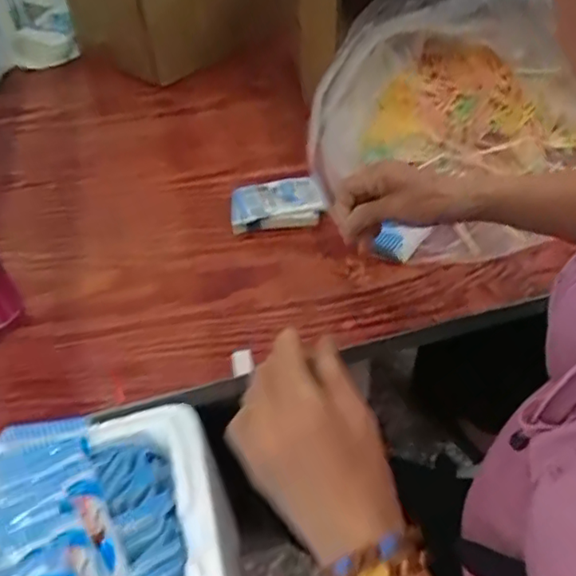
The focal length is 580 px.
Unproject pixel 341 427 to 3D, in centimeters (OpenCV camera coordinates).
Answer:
(3.0, 7.6, 32.0)

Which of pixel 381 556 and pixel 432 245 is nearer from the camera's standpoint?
pixel 381 556

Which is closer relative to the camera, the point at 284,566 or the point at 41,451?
the point at 41,451

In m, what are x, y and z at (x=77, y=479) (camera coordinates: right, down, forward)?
(-0.158, 0.144, 0.438)

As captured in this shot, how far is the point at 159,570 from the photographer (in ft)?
1.46

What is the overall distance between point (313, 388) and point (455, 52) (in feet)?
2.32

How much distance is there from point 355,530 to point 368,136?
0.60m

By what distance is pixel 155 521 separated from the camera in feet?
1.53

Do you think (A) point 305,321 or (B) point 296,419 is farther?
(A) point 305,321

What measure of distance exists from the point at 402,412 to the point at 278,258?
689 mm

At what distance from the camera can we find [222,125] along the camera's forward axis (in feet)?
3.00

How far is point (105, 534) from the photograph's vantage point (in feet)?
1.45

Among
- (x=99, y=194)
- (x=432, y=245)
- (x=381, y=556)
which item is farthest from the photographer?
(x=99, y=194)

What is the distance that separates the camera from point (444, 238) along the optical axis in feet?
2.21

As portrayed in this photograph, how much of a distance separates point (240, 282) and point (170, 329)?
9.6cm

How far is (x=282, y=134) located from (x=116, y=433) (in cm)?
59.4

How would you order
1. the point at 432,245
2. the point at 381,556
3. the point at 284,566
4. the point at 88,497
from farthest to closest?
the point at 284,566, the point at 432,245, the point at 88,497, the point at 381,556

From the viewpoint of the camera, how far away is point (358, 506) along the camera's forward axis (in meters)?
0.31

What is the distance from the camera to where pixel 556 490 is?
25.2 cm

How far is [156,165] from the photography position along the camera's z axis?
0.85m

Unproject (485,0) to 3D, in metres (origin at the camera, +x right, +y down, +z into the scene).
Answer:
(0.236, -0.344, 0.699)

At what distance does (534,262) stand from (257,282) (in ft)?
1.03

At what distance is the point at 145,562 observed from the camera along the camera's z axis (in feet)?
1.46
